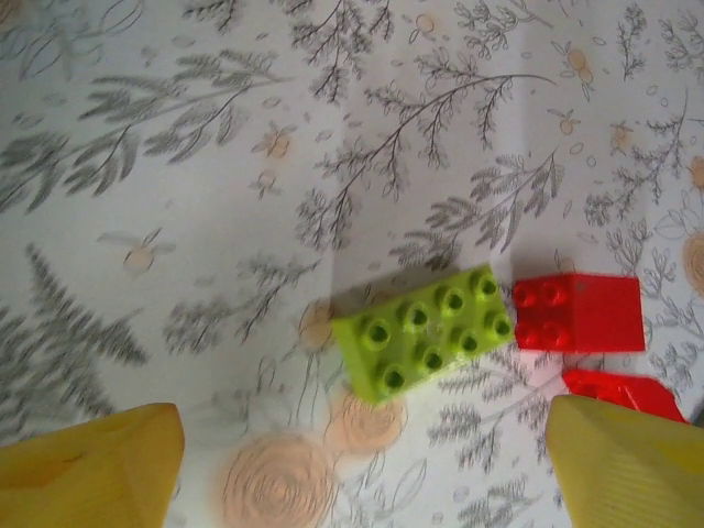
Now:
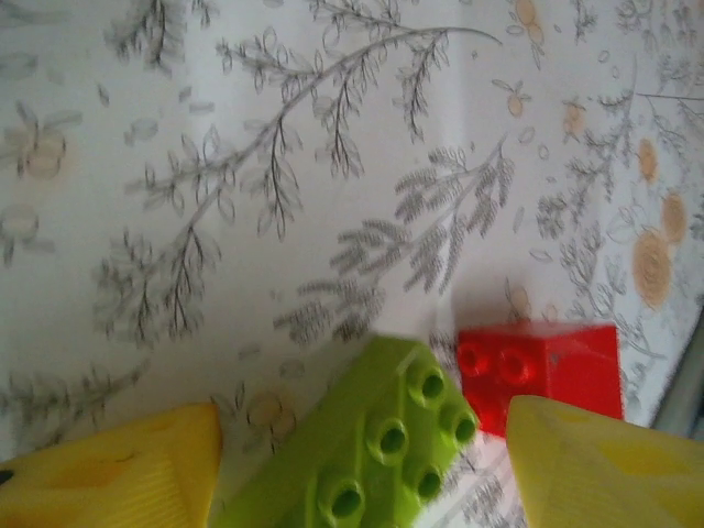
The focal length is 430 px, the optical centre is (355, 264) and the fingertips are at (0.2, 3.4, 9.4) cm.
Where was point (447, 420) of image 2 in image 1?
[490, 320]
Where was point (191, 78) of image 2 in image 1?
[350, 108]
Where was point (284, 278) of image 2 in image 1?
[396, 226]
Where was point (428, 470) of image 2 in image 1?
[469, 334]
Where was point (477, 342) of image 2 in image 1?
[528, 284]
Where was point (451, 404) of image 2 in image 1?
[495, 310]
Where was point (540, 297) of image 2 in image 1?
[586, 268]
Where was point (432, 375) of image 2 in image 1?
[488, 280]
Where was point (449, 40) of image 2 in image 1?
[513, 82]
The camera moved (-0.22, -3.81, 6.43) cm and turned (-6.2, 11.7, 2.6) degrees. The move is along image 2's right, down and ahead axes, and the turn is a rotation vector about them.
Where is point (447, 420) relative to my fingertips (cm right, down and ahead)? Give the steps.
In image 1: (490, 320)
Lens distortion: small
With the camera's turn undone = (490, 320) rotated by (6.2, -11.7, -2.6) degrees = (399, 268)
Shift in y = 268 - 420 = -152 px
Pixels from centre = 268 - 264 = 4 px
Depth = (focal length × move down - pixels from centre × move ahead) / shift = (430 × (-3.81) - 4 × 6.43) / (-152) = (-1638.3 - 25.72) / (-152) = -1664.02 / (-152) = 10.9 cm
Right of the camera = (x - centre x) × depth / focal length = (447 - 355) × 10.9 / 430 = 2.3 cm
Down from the camera = (y - centre y) × depth / focal length = (420 - 264) × 10.9 / 430 = 4.0 cm
From the fingertips = (right, down, depth) - fingertips = (2.3, 4.0, 10.9) - (0.2, 3.4, 9.4) = (2.1, 0.6, 1.5) cm
Between the fingers? maybe
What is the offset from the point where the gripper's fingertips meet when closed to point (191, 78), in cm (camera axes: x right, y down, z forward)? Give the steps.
In image 1: (350, 108)
Lens distortion: small
With the camera's turn undone = (350, 108) rotated by (6.2, -11.7, -2.6) degrees = (249, 50)
Shift in x = 249 - 191 = 58 px
Pixels from centre = 249 - 355 = -106 px
Depth = (focal length × move right - pixels from centre × move ahead) / shift = (430 × (-0.22) - (-106) × 6.43) / 58 = (-94.6 - (-681.58)) / 58 = 586.98 / 58 = 10.1 cm
Right of the camera = (x - centre x) × depth / focal length = (191 - 355) × 10.1 / 430 = -3.9 cm
Down from the camera = (y - centre y) × depth / focal length = (78 - 264) × 10.1 / 430 = -4.4 cm
From the fingertips = (right, down, depth) - fingertips = (-3.9, -4.4, 10.1) - (0.2, 3.4, 9.4) = (-4.1, -7.8, 0.7) cm
Between the fingers? no
